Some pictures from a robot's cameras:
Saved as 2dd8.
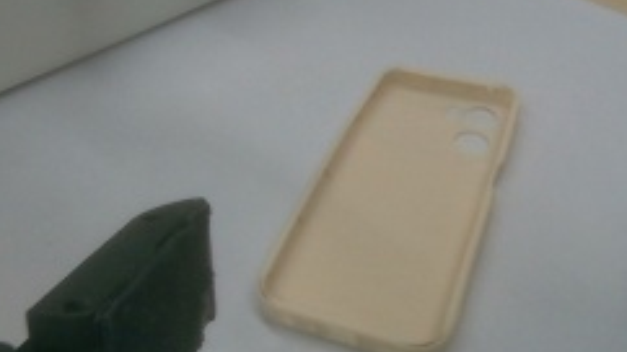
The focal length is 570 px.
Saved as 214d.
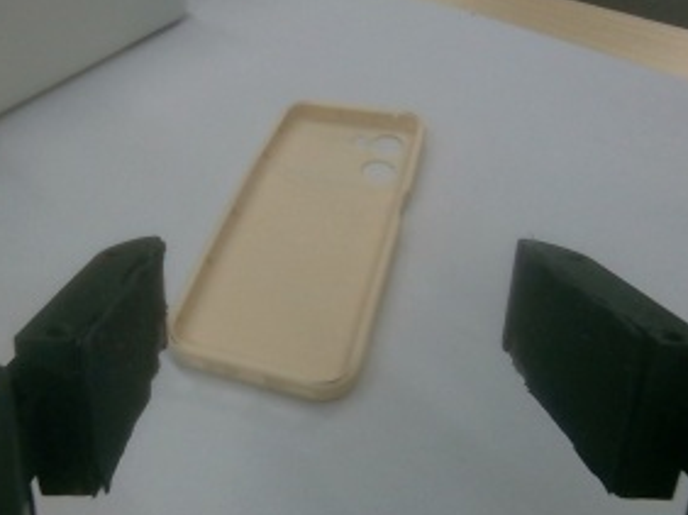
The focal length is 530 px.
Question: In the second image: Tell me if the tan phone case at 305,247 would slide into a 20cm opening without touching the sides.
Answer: yes

